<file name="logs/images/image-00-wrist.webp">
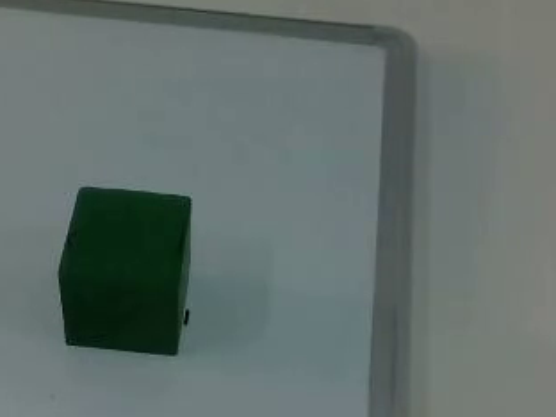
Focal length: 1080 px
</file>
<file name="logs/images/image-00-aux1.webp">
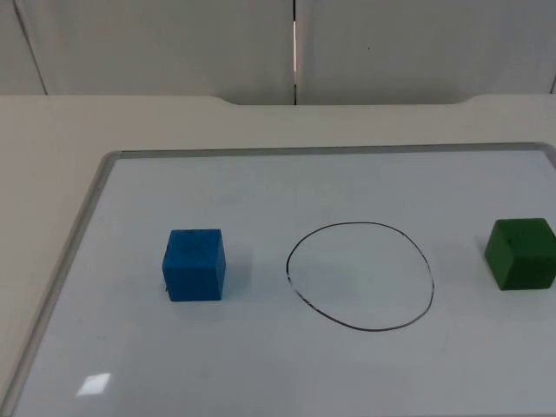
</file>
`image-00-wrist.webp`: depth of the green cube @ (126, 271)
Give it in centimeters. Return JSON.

{"answer_cm": 42.7}

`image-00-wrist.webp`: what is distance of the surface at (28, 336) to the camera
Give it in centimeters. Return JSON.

{"answer_cm": 46.3}

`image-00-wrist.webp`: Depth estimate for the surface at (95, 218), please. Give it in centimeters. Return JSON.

{"answer_cm": 44.6}

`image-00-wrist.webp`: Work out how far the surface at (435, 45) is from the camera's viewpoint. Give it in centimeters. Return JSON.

{"answer_cm": 63.7}

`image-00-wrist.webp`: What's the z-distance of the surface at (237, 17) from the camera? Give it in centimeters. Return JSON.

{"answer_cm": 63.6}

